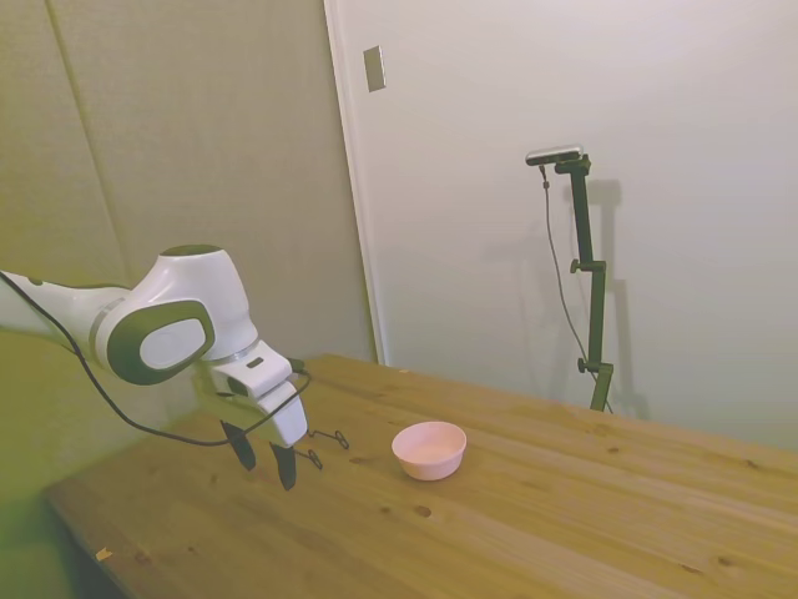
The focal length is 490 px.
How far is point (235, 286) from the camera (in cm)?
58.9
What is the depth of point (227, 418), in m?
0.678
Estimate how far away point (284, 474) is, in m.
0.665
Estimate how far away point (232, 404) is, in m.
0.652
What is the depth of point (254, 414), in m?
0.623
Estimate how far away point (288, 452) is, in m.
0.659
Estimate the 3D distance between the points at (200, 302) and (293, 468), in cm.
27.4
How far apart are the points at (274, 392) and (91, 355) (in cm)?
20.4
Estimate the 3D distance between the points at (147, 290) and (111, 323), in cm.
5.0
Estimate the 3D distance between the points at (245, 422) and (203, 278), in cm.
20.8
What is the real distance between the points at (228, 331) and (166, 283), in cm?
9.1
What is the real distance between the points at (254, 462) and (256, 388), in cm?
22.1
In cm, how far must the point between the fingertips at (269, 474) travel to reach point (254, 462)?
4.0
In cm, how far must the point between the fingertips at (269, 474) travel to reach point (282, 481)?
5.2
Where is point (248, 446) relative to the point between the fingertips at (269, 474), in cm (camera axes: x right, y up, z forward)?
-3.5, 3.8, 1.4
